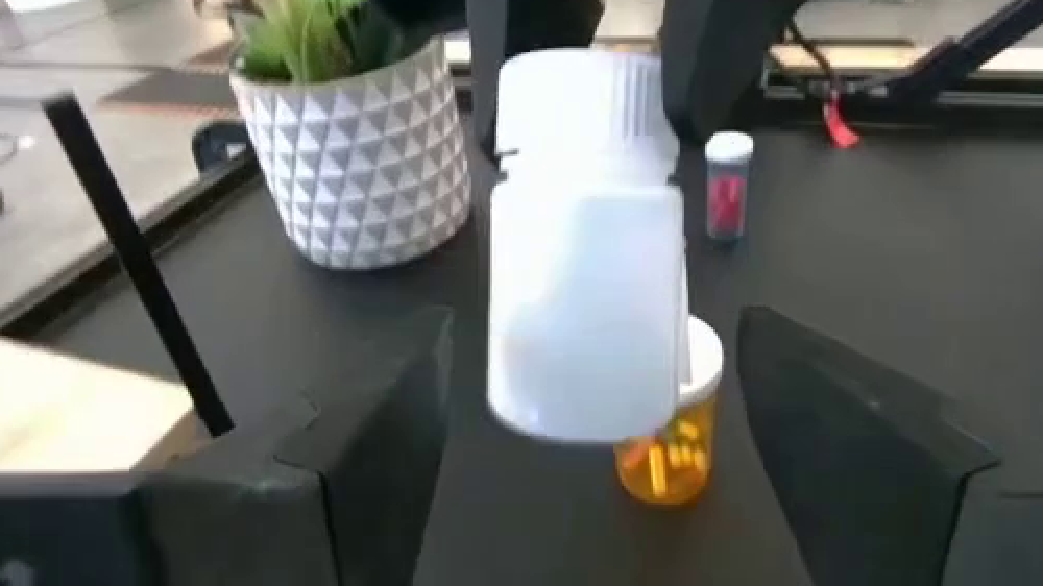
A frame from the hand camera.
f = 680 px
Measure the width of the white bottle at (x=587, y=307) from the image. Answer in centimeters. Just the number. 3.2
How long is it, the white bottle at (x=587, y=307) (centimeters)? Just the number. 6.3
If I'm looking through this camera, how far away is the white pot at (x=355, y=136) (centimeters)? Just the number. 38.1
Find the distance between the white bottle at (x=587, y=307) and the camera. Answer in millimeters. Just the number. 107
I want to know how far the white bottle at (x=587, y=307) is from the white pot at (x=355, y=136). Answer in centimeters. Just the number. 30.1
